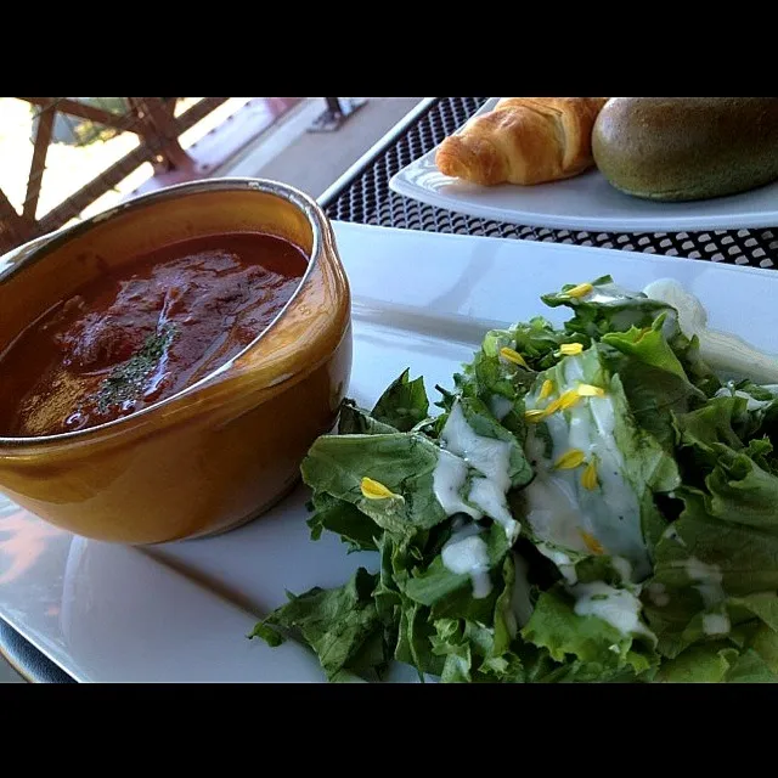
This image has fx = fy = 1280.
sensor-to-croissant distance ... 60 centimetres
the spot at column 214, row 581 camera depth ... 45 centimetres
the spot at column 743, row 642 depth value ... 40 centimetres
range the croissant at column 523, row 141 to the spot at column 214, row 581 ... 27 centimetres
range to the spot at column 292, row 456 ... 44 centimetres
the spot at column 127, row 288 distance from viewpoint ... 48 centimetres
